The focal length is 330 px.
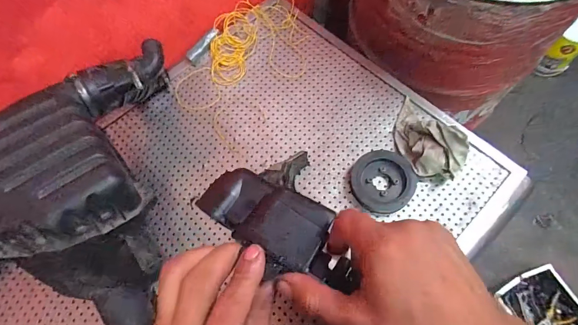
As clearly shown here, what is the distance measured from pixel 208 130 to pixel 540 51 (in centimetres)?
83.3

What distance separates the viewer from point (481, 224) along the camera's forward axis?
0.698 meters

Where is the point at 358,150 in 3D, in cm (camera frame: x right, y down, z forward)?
(16.7, -2.9, 79.6)

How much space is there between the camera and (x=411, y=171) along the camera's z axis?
73.6 centimetres

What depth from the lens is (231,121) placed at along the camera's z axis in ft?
2.733

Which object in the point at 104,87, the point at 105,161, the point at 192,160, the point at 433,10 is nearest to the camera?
the point at 105,161

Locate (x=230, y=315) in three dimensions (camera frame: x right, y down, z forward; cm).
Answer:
(-3.7, 9.5, 20.8)

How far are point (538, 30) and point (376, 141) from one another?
15.79 inches

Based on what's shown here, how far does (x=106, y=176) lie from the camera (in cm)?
51.1

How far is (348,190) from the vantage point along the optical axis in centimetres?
75.8

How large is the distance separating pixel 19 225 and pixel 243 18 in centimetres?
70.9

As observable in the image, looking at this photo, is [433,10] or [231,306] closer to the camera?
[231,306]

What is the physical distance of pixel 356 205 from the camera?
2.436 ft

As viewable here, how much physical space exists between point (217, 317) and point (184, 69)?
79.2 cm

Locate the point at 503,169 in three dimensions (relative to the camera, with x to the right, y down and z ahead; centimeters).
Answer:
(47.8, 1.5, 74.2)

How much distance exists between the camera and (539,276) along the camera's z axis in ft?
3.848

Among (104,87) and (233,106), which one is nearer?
(104,87)

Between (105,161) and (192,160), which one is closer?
(105,161)

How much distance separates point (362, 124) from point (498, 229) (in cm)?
37.2

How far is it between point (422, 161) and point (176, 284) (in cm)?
60.9

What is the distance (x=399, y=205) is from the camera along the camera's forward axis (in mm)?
731

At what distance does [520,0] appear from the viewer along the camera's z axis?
63.6 cm

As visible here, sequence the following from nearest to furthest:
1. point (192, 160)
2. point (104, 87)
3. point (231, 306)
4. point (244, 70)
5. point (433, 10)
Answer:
point (231, 306)
point (104, 87)
point (433, 10)
point (192, 160)
point (244, 70)
